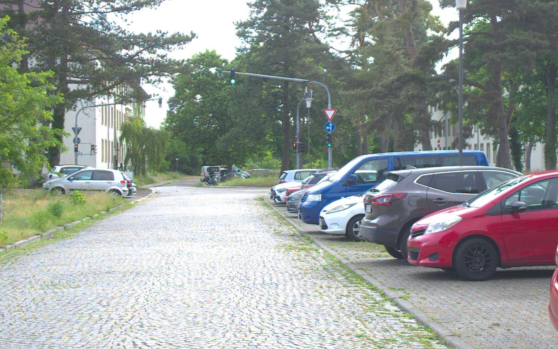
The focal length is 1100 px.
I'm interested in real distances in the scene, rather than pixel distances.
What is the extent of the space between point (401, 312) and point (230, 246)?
9.75 metres

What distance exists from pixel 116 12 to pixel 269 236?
4853cm

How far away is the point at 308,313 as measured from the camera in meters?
11.6

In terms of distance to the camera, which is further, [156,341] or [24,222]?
[24,222]

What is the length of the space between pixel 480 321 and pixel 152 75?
58104mm

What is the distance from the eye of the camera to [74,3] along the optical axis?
64059 millimetres

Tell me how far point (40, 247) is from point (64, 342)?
13.2 metres

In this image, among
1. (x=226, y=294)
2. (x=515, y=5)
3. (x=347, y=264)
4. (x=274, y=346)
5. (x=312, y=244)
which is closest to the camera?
(x=274, y=346)

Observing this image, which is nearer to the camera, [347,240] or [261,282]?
[261,282]

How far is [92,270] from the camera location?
53.4 feet

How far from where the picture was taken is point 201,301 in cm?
1259

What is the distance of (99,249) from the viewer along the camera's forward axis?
20664 millimetres

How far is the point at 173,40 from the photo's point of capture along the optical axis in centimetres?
7020

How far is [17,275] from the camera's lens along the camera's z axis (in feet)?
51.6

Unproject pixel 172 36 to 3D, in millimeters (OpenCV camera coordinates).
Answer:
(-6772, -8674, 70158)

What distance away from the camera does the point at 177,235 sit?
80.8 feet

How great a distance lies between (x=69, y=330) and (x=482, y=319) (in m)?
4.24

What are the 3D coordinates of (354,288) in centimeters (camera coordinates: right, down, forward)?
(100, 152, 1472)

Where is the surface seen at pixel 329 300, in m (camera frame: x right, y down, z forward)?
(0.60, 1.47, 12.99)

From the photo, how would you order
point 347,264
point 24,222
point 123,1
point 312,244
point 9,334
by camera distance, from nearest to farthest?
point 9,334
point 347,264
point 312,244
point 24,222
point 123,1

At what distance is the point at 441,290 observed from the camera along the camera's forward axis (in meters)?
14.3

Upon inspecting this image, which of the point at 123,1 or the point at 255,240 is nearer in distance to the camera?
the point at 255,240

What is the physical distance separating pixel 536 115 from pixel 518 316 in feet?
178
